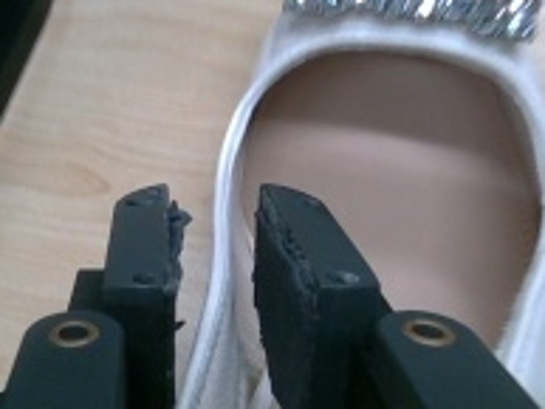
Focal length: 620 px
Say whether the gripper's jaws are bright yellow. No, they're black
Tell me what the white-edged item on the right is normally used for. Wearing on a foot
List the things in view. White shoe, black gripper jaws, light wooden surface
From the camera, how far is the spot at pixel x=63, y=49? 20.0 cm
